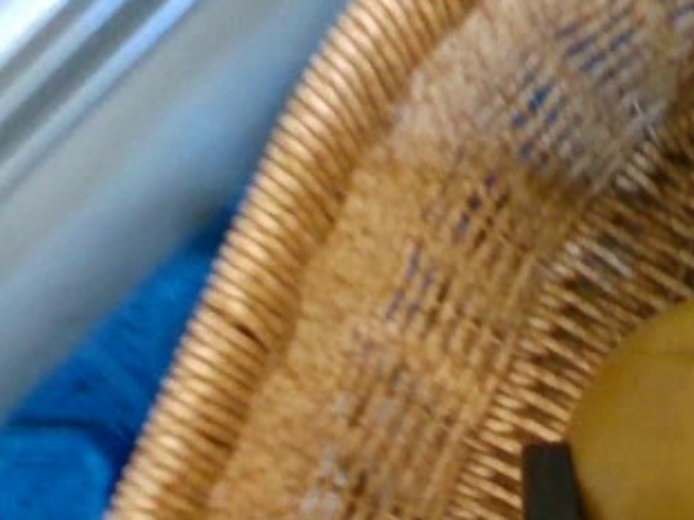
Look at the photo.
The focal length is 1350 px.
[INFO] farthest of point (576, 70) and point (681, 411): point (576, 70)
[INFO] point (208, 494) distance from viewpoint: 24.4 cm
[INFO] the wicker basket near (320, 304) z distance from camera: 25.6 cm
[INFO] measured distance point (369, 248) to the wicker basket near (320, 304): 1.5 cm
[INFO] depth reading for point (512, 181): 28.1 cm
[INFO] lens-to-point (400, 353) distance: 27.7 cm
